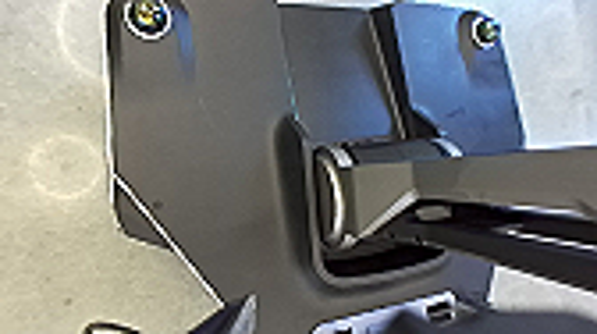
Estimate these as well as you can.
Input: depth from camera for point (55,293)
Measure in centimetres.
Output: 62.5 centimetres
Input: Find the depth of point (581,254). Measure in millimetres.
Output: 177 millimetres
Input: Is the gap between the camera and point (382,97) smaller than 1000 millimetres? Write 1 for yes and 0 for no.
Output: 1
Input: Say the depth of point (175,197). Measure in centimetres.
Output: 38.0 centimetres
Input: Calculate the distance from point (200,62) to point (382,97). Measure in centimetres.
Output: 28.6 centimetres
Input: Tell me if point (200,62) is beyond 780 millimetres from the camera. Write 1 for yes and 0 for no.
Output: 0
